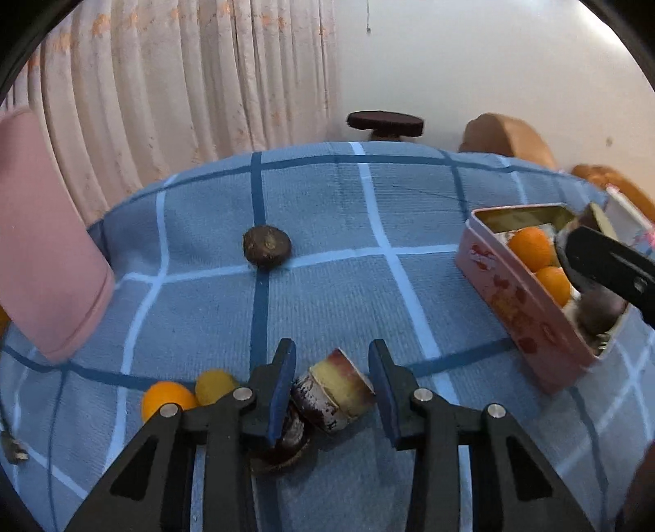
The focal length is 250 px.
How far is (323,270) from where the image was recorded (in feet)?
0.634

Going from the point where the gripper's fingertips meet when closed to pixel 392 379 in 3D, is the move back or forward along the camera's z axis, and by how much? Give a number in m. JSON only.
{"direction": "back", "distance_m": 0.045}

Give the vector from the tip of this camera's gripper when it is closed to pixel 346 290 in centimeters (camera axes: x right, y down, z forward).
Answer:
(1.2, -2.9, 4.8)

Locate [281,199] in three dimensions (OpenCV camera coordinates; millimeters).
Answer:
(-44, -74, 218)

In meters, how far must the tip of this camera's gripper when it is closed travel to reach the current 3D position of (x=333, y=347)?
0.017

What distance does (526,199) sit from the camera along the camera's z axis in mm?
235

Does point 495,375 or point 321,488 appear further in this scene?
point 495,375

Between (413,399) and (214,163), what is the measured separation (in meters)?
0.273

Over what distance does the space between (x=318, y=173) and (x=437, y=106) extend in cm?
235.4

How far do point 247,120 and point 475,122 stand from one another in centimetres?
148.8

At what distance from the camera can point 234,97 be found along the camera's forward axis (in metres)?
0.872

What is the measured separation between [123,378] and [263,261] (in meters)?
0.141

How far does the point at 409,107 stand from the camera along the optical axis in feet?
6.043

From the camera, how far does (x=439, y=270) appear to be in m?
0.191

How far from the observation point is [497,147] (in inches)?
39.08

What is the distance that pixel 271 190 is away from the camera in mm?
218

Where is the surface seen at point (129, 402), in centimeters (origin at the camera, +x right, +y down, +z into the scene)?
(-13.3, 8.0, 11.3)

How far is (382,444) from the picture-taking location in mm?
105

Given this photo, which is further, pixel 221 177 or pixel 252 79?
pixel 252 79

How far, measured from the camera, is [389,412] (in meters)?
0.075

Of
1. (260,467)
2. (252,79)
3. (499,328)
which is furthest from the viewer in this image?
(252,79)

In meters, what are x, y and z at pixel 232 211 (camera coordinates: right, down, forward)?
(-0.089, -0.065, 0.213)

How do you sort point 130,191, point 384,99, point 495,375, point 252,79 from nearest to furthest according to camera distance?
point 495,375
point 130,191
point 252,79
point 384,99

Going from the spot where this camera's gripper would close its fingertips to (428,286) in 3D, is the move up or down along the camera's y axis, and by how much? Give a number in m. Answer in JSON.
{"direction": "up", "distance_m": 0.031}

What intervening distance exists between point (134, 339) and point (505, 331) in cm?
27.3

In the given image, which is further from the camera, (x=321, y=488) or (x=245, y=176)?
(x=245, y=176)
